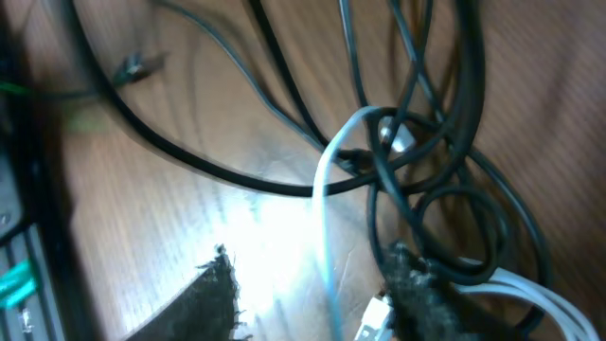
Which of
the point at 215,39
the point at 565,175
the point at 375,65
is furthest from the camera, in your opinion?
the point at 215,39

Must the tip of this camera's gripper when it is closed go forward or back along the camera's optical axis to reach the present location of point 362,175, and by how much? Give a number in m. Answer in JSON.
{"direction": "forward", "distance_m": 0.068}

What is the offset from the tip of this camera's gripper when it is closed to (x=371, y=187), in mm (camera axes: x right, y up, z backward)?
(38, 25, -69)

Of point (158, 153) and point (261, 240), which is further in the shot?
point (158, 153)

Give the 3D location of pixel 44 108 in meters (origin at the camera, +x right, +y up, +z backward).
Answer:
(-0.221, 0.052, -0.262)

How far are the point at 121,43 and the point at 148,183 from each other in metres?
0.119

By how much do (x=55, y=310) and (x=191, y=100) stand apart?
0.168 m

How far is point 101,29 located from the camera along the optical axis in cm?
25.3

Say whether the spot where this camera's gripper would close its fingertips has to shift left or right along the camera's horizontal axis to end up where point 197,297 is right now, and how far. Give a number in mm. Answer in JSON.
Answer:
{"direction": "left", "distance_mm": 24}

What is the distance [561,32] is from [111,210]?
0.292 m

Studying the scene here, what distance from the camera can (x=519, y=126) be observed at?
149mm

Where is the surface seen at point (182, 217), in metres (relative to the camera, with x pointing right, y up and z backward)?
(-0.078, -0.032, -0.202)

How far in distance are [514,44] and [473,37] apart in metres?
0.019

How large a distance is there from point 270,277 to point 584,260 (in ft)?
0.494

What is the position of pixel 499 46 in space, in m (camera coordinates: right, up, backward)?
(0.102, 0.063, -0.156)

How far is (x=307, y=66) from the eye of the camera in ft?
0.619

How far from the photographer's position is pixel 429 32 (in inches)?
6.63

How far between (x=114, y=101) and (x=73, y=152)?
5.4 centimetres

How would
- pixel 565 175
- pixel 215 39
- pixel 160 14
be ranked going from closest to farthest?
pixel 565 175 < pixel 215 39 < pixel 160 14

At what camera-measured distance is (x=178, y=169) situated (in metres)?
0.208

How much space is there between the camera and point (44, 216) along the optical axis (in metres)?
0.227

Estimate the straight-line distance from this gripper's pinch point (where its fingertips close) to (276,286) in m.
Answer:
0.088

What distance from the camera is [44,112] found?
26.1 cm

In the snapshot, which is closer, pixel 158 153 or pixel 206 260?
pixel 206 260

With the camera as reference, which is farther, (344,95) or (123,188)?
(123,188)

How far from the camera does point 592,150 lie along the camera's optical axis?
13.9cm

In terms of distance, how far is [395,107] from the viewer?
0.167 metres
